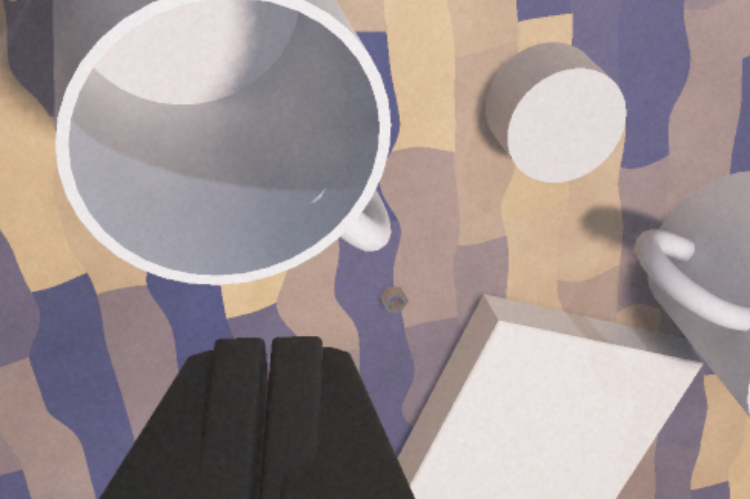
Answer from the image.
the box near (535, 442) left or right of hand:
Right
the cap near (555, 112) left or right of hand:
Right
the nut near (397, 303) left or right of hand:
Right
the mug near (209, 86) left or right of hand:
Left
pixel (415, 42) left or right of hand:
Right
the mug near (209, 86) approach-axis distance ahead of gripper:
26.2 centimeters
